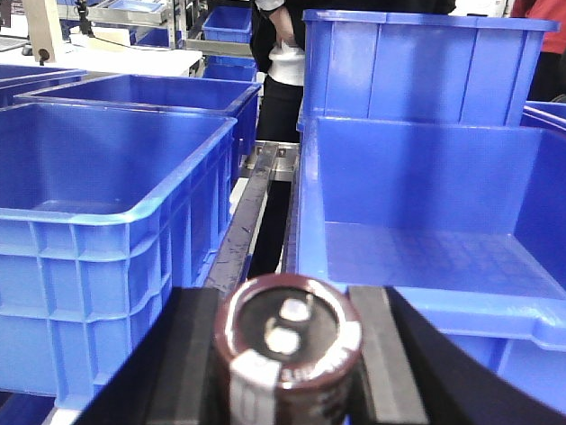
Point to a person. (x=282, y=59)
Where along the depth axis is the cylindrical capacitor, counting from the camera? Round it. 3 in
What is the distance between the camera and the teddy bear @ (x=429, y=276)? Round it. The camera can't see the teddy bear from here.
